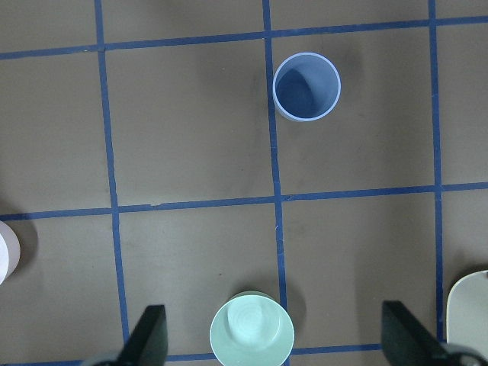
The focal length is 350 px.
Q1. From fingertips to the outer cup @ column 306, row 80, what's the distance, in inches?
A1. Around 15.8 in, I'd say.

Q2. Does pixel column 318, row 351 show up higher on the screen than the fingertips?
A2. No.

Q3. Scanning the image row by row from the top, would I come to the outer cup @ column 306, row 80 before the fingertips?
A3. Yes.

